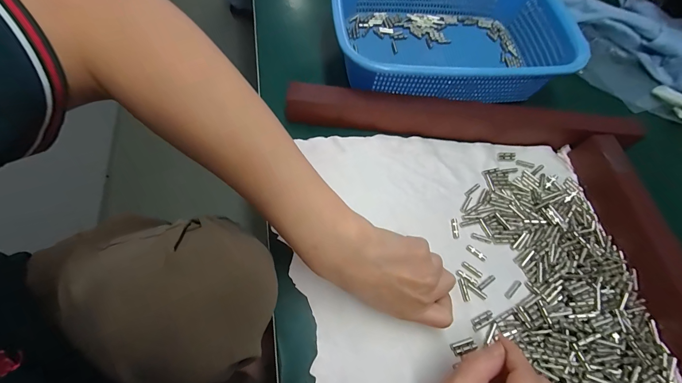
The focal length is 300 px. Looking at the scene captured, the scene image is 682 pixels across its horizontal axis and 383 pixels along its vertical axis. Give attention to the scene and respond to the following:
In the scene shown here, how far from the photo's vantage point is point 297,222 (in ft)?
0.605

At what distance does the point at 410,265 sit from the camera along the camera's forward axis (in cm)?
21.9

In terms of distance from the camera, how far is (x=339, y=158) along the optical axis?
32.8cm

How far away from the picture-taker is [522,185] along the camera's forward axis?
12.92 inches

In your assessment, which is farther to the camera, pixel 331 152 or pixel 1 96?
pixel 331 152

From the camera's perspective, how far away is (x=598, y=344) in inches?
9.84

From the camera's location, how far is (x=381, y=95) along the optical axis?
32.8 cm

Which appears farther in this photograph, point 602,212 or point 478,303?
point 602,212

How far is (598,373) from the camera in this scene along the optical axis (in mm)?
239

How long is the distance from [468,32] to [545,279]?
35.5cm

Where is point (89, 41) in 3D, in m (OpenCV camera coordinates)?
(-0.128, -0.076, 0.150)

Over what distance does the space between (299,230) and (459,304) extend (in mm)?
177

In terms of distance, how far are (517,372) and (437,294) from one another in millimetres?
68

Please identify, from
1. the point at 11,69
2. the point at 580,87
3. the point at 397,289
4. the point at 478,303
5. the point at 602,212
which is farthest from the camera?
the point at 580,87

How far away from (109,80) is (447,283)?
273mm

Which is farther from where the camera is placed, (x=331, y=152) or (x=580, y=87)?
(x=580, y=87)

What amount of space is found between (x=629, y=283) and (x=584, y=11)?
0.388 m

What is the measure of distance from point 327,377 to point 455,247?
0.166 m

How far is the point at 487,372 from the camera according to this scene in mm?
203

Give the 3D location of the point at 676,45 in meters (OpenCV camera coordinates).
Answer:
(0.452, -0.196, 0.398)

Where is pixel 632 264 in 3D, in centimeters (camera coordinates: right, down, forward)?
(28.4, 7.1, 28.8)

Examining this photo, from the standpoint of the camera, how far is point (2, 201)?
1.207ft

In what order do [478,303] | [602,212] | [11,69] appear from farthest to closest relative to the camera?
[602,212] → [478,303] → [11,69]
